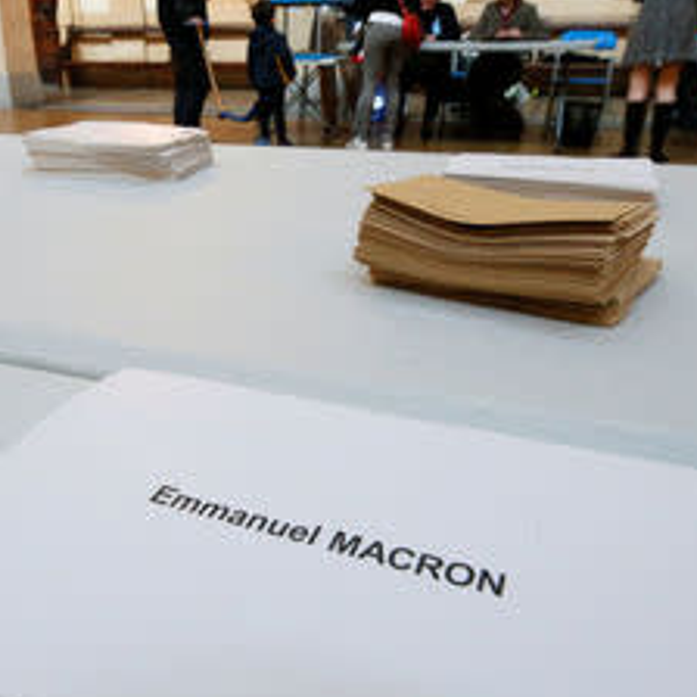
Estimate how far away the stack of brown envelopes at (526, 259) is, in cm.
60.9
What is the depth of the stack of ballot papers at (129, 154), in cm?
118.0
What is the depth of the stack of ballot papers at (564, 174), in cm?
92.2
